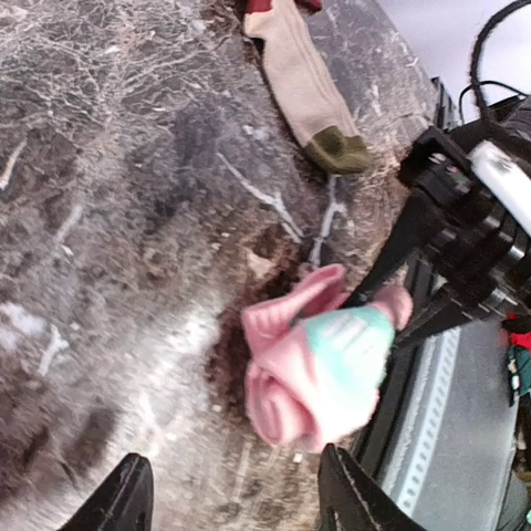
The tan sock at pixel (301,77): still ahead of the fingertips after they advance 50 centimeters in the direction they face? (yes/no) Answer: no
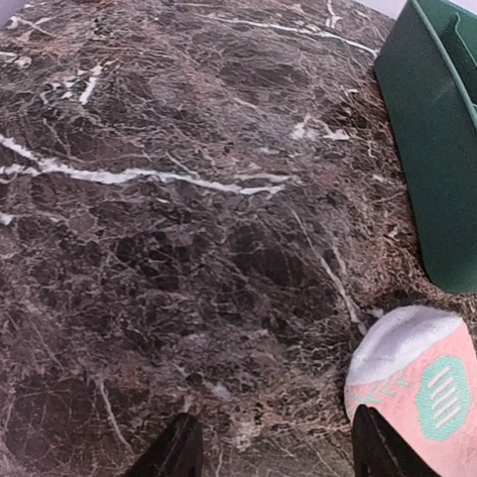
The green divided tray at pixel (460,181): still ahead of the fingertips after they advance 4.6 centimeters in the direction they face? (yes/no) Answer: yes
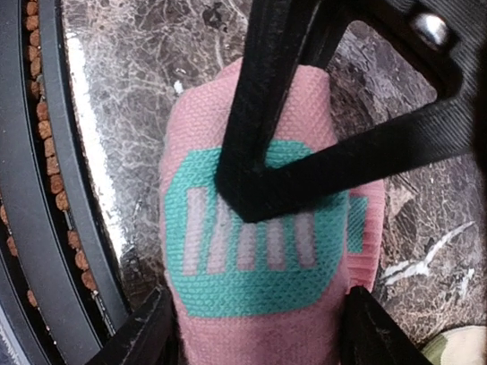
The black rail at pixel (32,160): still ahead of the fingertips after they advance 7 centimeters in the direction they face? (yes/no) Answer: no
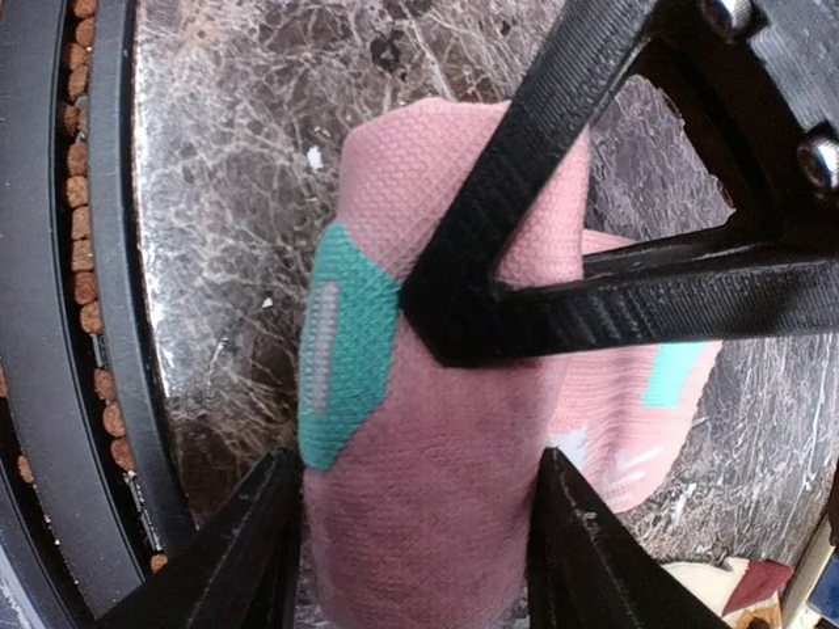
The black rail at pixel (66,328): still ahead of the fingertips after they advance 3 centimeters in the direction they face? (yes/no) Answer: no
